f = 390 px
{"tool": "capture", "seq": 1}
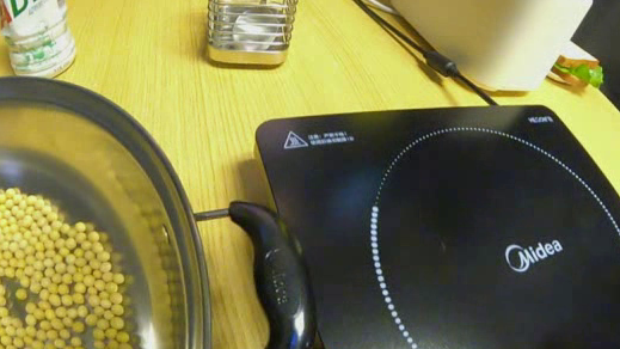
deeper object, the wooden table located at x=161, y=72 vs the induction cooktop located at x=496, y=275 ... The wooden table.
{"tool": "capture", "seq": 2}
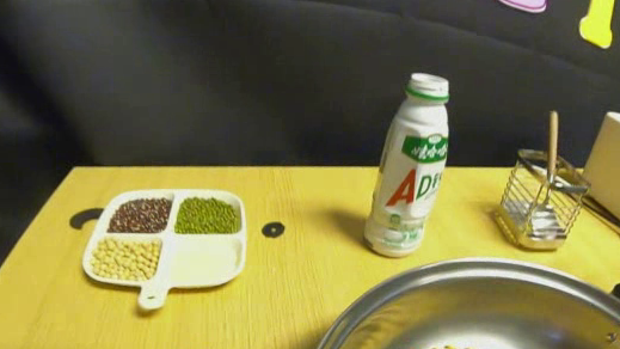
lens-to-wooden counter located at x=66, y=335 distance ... 23.6cm.
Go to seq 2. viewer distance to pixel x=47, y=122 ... 45.8cm.
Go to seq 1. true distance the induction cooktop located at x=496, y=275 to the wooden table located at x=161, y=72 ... 31.0cm.
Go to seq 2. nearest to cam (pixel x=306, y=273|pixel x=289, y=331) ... Pixel x=289, y=331.
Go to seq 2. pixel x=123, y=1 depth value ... 42.8cm.
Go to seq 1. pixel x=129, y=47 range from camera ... 32.8cm.
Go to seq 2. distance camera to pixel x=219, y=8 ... 47.4cm.
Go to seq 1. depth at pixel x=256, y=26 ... 29.7cm.
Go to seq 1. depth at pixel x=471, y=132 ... 24.0cm.
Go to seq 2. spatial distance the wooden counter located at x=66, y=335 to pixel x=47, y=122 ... 37.4cm.
